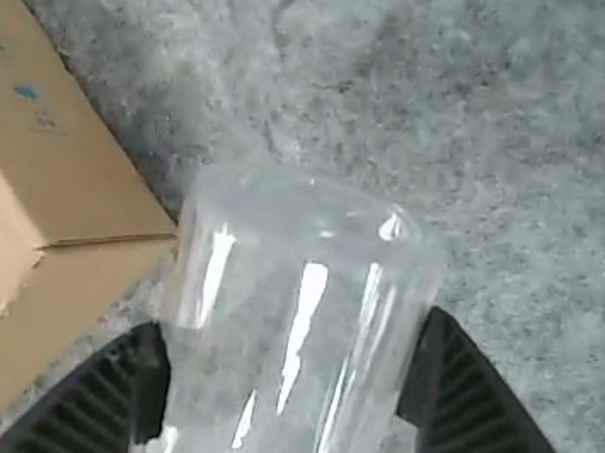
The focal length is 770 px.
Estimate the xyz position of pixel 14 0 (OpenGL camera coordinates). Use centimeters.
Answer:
(-8.9, 7.0, -23.7)

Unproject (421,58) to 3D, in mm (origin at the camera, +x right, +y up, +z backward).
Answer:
(28, 40, -183)

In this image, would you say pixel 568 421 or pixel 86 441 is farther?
pixel 568 421

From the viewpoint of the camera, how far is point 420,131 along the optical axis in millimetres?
183

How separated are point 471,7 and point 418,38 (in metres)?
0.014

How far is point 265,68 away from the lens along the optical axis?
20.1 centimetres

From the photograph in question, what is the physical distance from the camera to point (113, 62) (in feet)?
0.729

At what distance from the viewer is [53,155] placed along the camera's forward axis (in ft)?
0.628

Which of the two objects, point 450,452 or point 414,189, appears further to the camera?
point 414,189

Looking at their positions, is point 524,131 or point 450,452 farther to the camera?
point 524,131

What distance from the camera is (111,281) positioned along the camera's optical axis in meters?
0.207

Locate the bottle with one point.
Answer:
(295, 246)

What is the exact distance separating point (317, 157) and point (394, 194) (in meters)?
0.023

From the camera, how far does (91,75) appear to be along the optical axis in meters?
0.226

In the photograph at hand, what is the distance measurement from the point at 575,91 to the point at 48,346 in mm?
155

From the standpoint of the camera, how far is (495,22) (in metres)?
0.175

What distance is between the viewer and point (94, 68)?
0.226 m

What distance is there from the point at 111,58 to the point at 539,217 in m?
0.128
